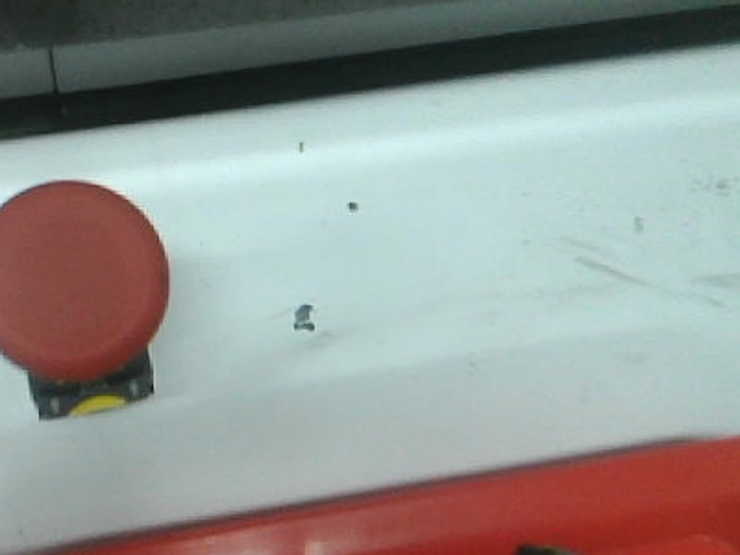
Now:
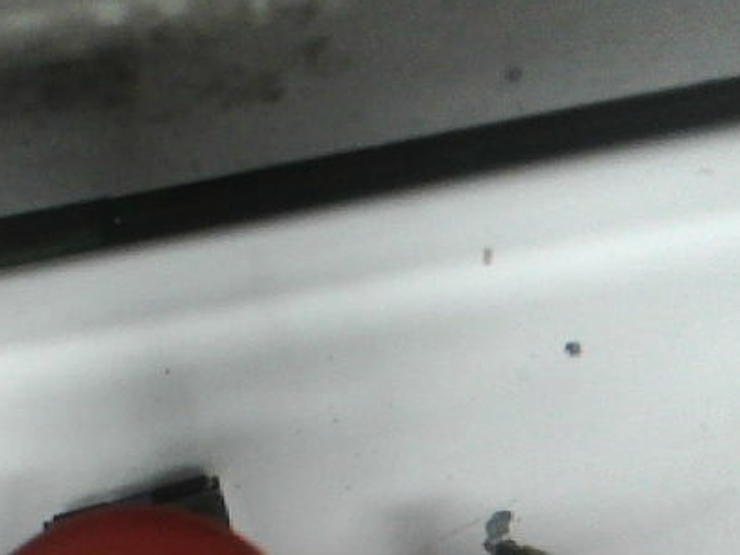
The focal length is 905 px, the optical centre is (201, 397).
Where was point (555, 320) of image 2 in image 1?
[343, 189]
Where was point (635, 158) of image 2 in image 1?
[395, 92]
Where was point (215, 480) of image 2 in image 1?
hidden
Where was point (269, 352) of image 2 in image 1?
[159, 200]
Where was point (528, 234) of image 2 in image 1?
[327, 135]
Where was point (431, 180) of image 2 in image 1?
[267, 98]
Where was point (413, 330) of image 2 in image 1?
[253, 191]
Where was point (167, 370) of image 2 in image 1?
hidden
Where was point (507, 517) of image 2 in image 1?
[309, 308]
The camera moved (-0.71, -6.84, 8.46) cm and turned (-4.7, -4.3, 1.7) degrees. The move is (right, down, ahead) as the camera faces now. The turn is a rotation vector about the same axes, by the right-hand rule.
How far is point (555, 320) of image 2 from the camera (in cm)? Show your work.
In image 1: (343, 189)
Lens distortion: small
With the camera's turn undone = (343, 189) rotated by (4.7, 4.3, -1.7) degrees = (410, 100)
Disparity in y = 100 − 320 = -220 px
Pixels from centre = 100 − 397 = -297 px
Depth = (focal length × move down − pixels from centre × move ahead) / disparity = (905 × (-6.84) − (-297) × 8.46) / (-220) = (-6190.2 − (-2512.62)) / (-220) = -3677.58 / (-220) = 16.7 cm
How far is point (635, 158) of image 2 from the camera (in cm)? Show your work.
In image 1: (395, 92)
Lens distortion: small
With the camera's turn undone = (395, 92) rotated by (4.7, 4.3, -1.7) degrees = (464, -7)
Disparity in x = 464 − 635 = -171 px
Pixels from centre = 464 − 201 = 263 px
Depth = (focal length × move right − pixels from centre × move ahead) / disparity = (905 × (-0.71) − 263 × 8.46) / (-171) = (-642.55 − 2224.98) / (-171) = -2867.53 / (-171) = 16.8 cm
